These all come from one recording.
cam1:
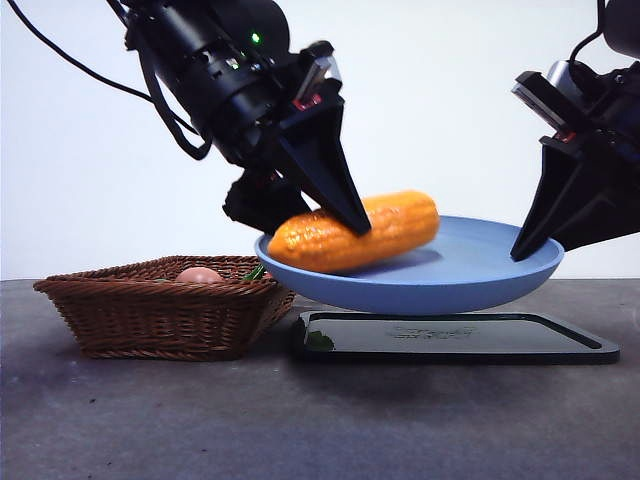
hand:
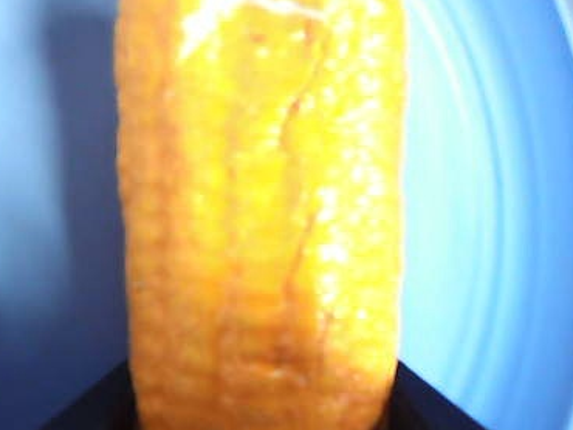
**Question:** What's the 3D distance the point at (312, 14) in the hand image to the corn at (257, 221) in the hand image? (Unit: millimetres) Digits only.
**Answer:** 29

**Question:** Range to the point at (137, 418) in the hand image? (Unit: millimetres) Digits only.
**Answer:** 108

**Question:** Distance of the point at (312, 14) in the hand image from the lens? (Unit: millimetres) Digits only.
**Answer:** 95

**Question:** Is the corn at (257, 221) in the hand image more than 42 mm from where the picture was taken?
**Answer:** Yes

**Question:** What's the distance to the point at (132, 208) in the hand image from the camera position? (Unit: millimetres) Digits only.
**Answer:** 100

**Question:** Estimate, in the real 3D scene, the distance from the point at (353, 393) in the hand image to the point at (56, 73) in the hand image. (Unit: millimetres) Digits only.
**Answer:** 83

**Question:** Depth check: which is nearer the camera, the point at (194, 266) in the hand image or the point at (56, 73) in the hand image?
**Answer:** point at (194, 266) in the hand image

